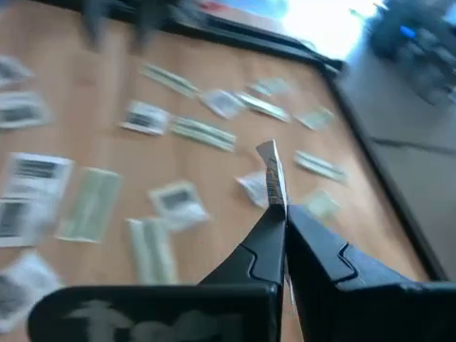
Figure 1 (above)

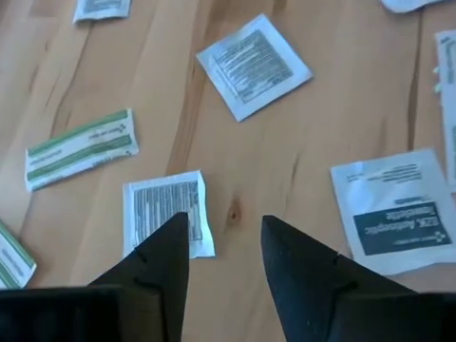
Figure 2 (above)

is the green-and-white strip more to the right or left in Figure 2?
left
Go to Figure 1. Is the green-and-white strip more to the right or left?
left
